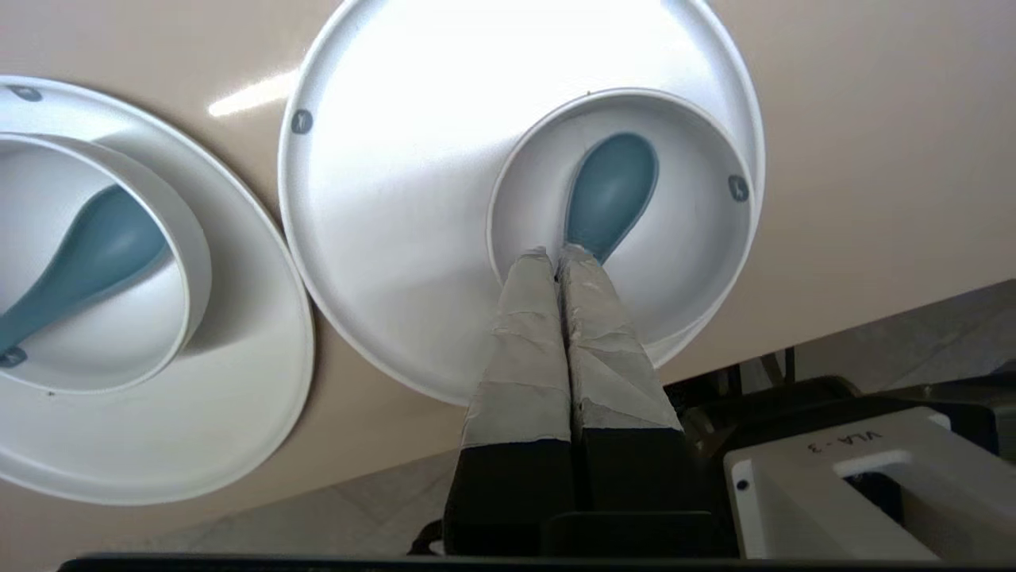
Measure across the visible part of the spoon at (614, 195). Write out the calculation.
True span ≈ 3.7 cm
Edges: (577, 172), (642, 212)
Apparent span = √((642 − 577)² + (212 − 172)²) = 76 px
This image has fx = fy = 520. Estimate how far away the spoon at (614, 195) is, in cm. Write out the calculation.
Distance from the camera = focal length × true span ÷ apparent span = 520 × 3.7 ÷ 76 = 25.3 cm
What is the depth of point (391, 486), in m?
1.269
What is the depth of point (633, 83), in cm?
25.4
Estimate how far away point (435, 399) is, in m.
0.318
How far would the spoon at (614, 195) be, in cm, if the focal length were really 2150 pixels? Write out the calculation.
Distance from the camera = focal length × true span ÷ apparent span = 2150 × 3.7 ÷ 76 = 104.7 cm
